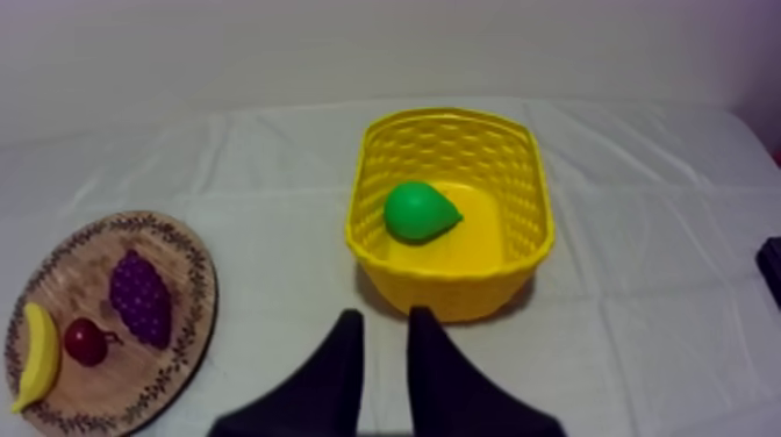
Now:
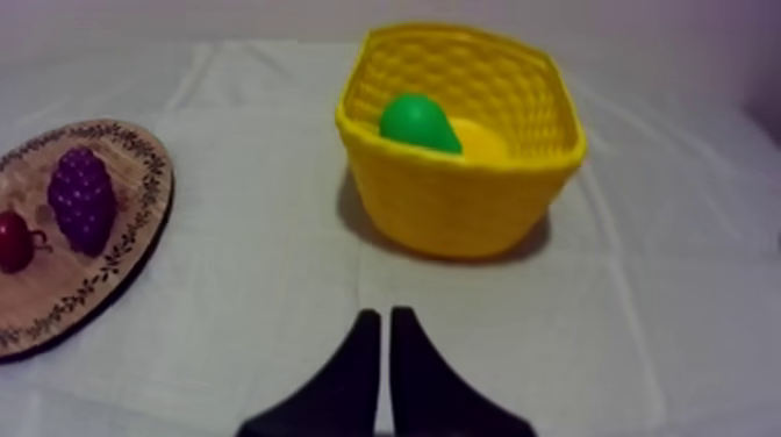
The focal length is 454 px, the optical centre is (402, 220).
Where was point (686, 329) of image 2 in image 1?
[652, 364]
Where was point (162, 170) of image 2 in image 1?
[203, 264]
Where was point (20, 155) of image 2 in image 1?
[68, 250]
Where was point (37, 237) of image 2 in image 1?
[110, 337]
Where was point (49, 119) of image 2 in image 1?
[86, 207]
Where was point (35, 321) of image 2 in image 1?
[127, 409]
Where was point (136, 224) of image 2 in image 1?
[193, 318]
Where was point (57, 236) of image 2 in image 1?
[123, 330]
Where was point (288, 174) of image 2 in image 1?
[312, 257]
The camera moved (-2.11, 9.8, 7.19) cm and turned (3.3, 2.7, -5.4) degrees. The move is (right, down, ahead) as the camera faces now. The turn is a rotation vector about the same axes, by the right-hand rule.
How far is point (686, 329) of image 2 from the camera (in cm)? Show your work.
Same point in image 1: (652, 364)
Lens distortion: too large to triangulate
Estimated depth ≈ 32.2 cm
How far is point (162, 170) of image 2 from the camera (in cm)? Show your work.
Same point in image 1: (203, 264)
Lens distortion: too large to triangulate
Estimated depth ≈ 37.4 cm
